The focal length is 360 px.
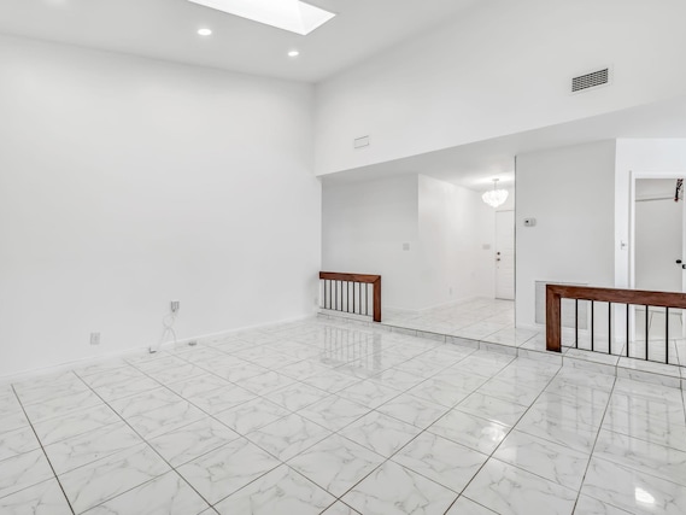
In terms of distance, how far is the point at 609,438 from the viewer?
246 centimetres

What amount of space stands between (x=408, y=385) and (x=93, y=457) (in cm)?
244

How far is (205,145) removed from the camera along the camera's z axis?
16.8 feet

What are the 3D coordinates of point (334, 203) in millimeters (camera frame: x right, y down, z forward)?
(-184, -1176, 7880)

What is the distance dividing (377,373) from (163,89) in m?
4.42

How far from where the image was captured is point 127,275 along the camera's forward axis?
175 inches

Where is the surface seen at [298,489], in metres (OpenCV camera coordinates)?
(-0.24, 1.26, 1.98)

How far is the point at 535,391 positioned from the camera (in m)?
3.25

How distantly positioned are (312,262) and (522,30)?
4.38 metres

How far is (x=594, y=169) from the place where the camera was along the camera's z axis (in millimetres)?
4609

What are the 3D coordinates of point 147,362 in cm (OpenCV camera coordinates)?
(-224, 120, 419)

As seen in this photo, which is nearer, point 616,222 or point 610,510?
point 610,510

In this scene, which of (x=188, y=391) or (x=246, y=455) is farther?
(x=188, y=391)

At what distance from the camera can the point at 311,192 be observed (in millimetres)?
6440

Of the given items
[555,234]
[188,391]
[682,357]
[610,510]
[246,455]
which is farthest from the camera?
[555,234]

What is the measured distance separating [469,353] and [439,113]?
3063 millimetres

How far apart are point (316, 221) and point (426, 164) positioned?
2.13m

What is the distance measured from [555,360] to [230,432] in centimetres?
340

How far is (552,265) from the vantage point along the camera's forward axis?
4.99 metres

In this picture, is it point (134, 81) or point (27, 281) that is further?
point (134, 81)

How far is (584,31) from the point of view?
3.62 meters

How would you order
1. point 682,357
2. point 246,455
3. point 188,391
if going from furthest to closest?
1. point 682,357
2. point 188,391
3. point 246,455

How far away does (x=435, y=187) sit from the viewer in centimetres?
701
